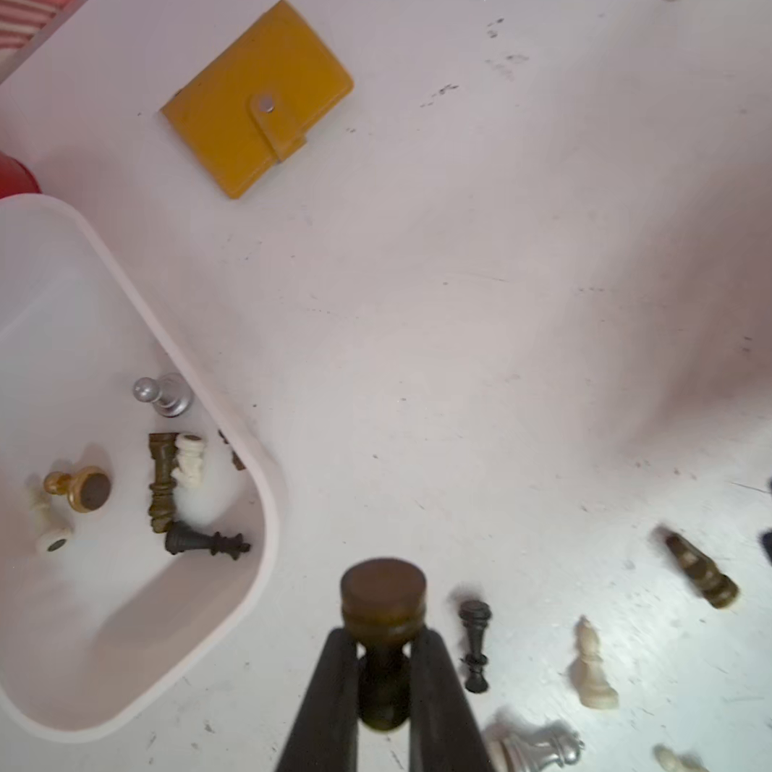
For the yellow wallet at (243,113), the width is 10cm.
The distance from the camera to the black pawn at (474,613) comes out to 26cm.
